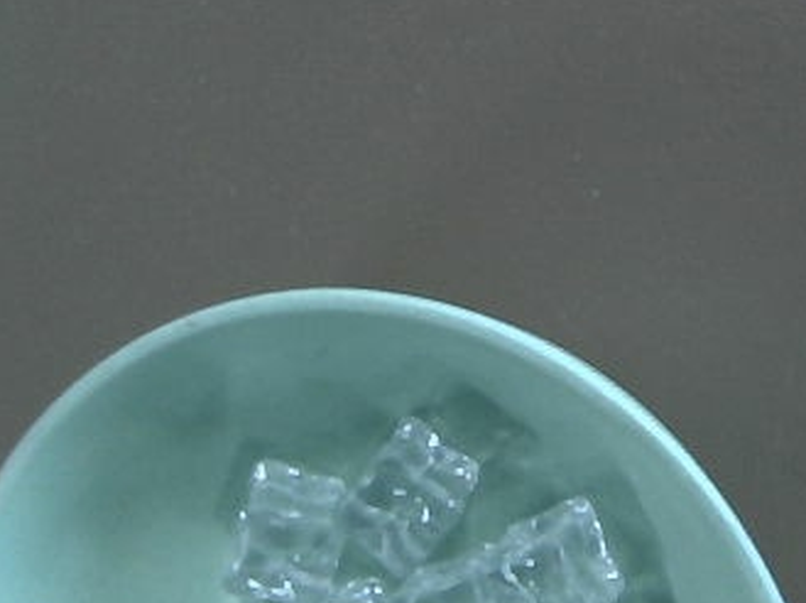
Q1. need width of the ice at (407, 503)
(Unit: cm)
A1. About 1.9 cm.

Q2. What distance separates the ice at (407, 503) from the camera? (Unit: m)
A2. About 0.208 m.

